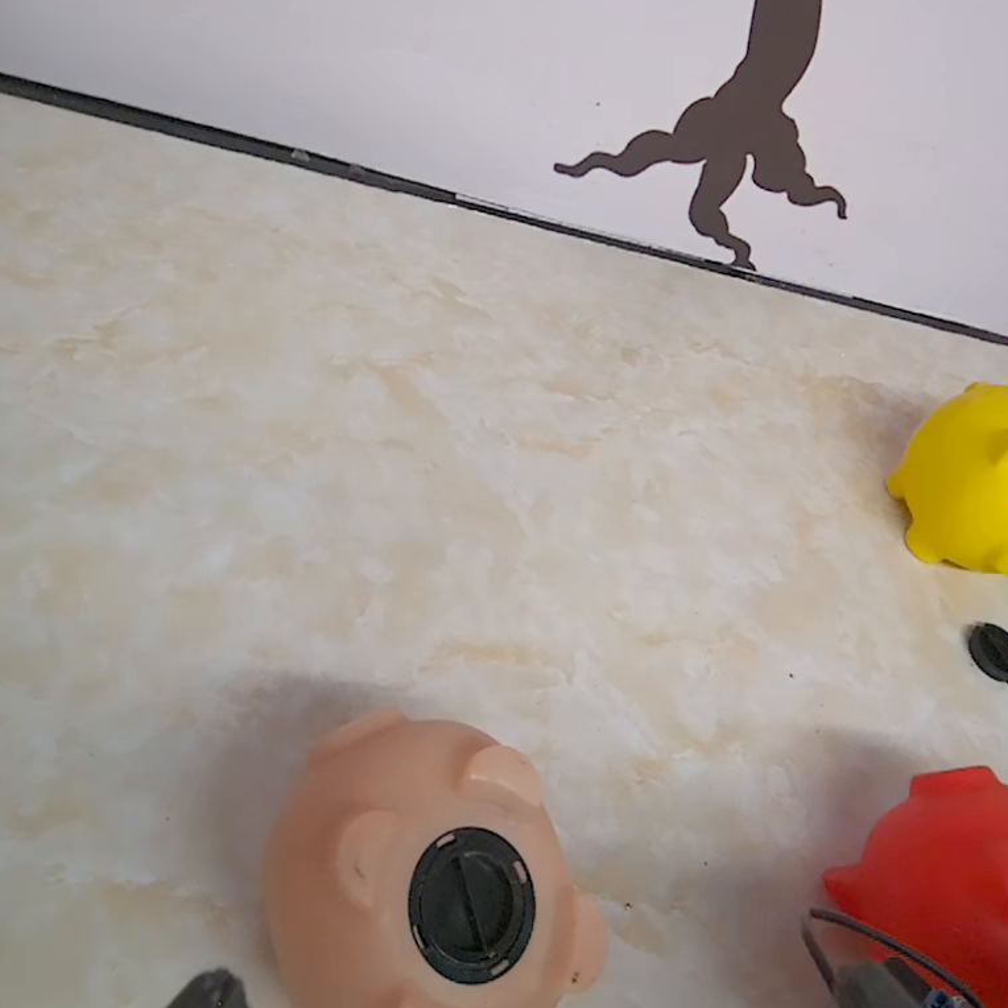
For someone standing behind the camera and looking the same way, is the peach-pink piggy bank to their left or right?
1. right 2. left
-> 2.
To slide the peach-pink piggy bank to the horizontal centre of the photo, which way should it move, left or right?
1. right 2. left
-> 1.
